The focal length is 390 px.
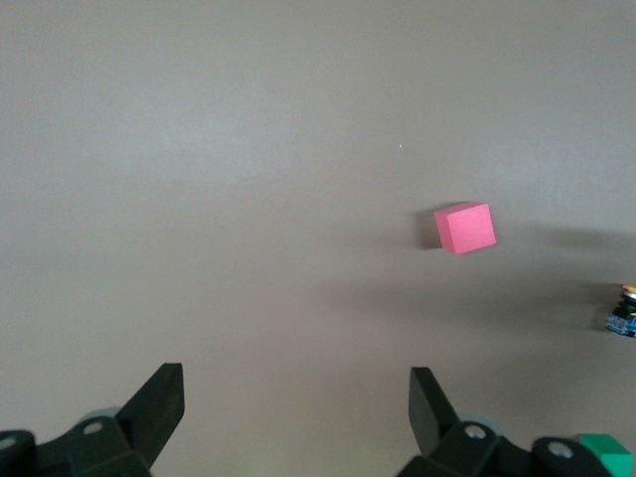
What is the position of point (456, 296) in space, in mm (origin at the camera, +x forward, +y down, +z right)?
(613, 86, 216)

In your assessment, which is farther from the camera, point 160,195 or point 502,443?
point 160,195

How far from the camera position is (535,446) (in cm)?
9.7

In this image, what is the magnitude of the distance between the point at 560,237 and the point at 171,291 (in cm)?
62.1

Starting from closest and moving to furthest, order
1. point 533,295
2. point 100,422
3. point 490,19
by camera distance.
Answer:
point 100,422
point 490,19
point 533,295

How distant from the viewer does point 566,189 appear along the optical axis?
58.9 cm

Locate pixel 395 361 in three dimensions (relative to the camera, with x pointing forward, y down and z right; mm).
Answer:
(629, 194, 121)

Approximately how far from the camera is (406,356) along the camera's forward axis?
628 mm

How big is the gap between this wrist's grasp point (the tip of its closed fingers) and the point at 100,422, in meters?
0.079

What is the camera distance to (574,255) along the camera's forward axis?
1.983 feet

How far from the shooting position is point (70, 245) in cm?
60.0

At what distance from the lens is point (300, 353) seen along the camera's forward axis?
2.056 feet

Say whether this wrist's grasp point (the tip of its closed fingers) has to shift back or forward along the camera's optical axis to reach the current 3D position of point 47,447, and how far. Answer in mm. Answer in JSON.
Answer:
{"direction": "back", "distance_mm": 60}

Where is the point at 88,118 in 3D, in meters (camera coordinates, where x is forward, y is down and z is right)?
(0.571, -0.185, -0.347)

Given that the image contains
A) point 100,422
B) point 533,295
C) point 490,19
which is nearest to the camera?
point 100,422

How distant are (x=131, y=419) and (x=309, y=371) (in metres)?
0.543

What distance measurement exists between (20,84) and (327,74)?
0.453 m

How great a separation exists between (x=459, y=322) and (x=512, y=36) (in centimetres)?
43.7

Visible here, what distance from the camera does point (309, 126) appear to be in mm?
573

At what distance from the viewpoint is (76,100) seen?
567mm

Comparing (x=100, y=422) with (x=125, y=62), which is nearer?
(x=100, y=422)

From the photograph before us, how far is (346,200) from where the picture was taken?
0.590 meters

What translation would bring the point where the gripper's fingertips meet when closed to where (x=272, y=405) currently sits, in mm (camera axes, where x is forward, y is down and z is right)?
(476, 210, -70)

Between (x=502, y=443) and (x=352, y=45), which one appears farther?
(x=352, y=45)

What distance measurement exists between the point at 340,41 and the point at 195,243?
1.222 feet

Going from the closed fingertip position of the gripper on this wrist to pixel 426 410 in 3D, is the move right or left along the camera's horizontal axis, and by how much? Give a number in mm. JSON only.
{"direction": "right", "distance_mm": 45}

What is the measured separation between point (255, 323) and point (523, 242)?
44.2 centimetres
